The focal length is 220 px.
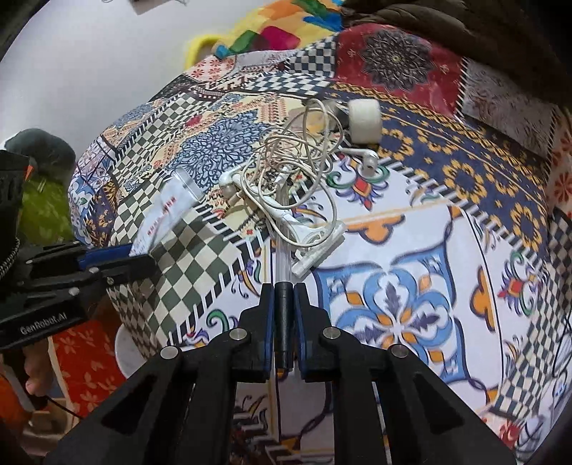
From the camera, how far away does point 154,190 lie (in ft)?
0.674

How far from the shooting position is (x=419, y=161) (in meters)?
0.132

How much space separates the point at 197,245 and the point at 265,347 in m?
0.102

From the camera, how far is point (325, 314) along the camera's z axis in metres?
0.091

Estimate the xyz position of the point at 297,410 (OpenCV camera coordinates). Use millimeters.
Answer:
(9, 89, 88)

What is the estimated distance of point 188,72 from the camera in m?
0.456

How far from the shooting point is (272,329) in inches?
3.32

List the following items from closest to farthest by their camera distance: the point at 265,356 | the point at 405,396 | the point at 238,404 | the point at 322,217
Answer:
the point at 405,396 → the point at 265,356 → the point at 238,404 → the point at 322,217

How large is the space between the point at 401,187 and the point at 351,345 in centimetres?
10.7

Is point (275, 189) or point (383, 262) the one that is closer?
point (383, 262)

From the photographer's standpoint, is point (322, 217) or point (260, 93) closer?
point (322, 217)

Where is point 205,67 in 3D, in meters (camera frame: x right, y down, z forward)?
(-0.209, -0.481, 0.465)

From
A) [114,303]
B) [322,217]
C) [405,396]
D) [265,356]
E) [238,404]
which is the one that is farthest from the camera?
[114,303]

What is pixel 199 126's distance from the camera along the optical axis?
0.813 ft

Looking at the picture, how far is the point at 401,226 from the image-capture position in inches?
4.60

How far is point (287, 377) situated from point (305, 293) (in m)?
0.046

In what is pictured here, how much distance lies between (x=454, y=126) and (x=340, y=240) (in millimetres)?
163

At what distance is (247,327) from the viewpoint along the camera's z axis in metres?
0.085

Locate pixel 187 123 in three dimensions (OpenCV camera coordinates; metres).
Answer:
(-0.131, -0.161, 0.265)

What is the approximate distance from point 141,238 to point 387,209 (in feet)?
0.561

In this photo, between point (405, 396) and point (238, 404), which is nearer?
point (405, 396)

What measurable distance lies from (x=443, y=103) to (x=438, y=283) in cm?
22.6

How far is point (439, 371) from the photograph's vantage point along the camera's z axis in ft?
0.246
